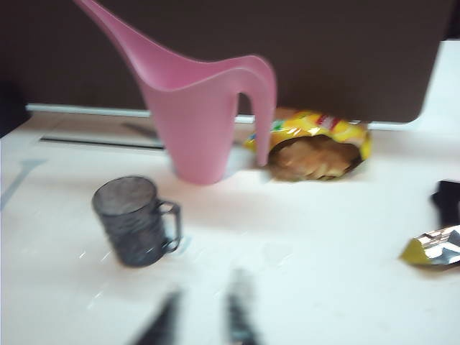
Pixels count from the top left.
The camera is 347 mm above the table.
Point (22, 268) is 0 mm above the table.
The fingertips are 261 mm off the table.
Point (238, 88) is 177 mm above the table.
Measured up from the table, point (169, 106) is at 155 mm.
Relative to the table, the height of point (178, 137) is 101 mm.
